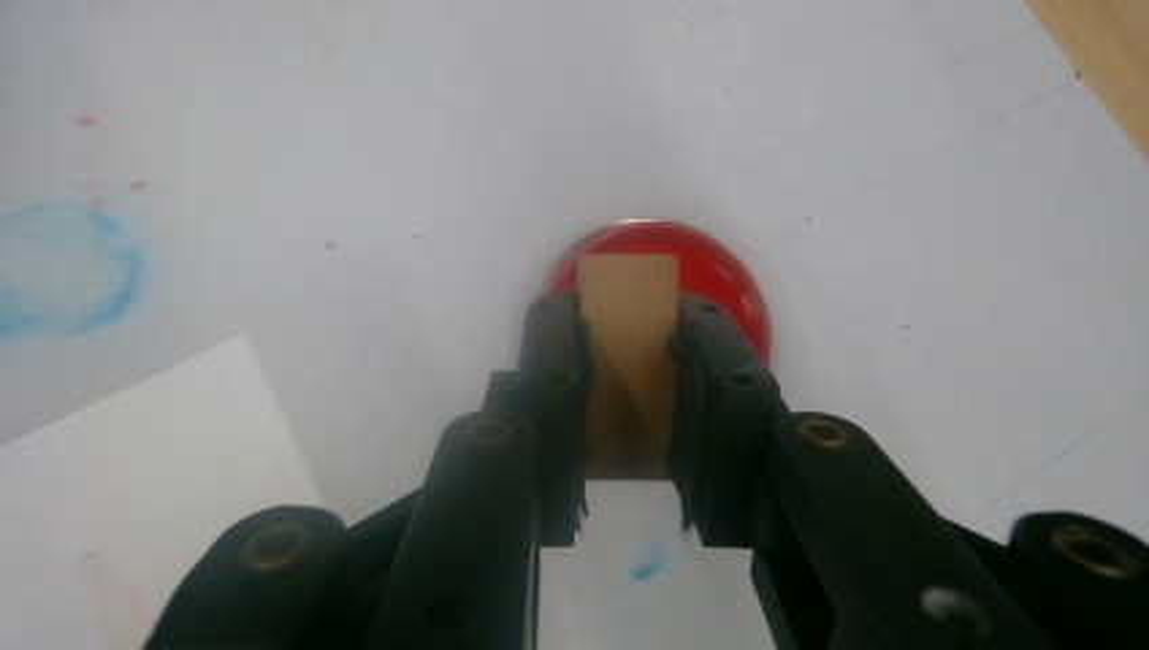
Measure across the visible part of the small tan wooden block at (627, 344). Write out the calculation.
Real size ~ 3.6 cm
Edges: (627, 255), (627, 478)
Size in pixels = 478 - 255 = 223 px
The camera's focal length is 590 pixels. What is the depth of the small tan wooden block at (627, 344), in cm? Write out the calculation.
Depth = focal length * real size / size in pixels = 590 * 3.6 / 223 = 9.5 cm
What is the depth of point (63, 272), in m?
0.185
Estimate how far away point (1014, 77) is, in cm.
25.1
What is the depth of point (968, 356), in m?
0.219
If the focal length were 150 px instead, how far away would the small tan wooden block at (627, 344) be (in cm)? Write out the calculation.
Depth = focal length * real size / size in pixels = 150 * 3.6 / 223 = 2.4 cm
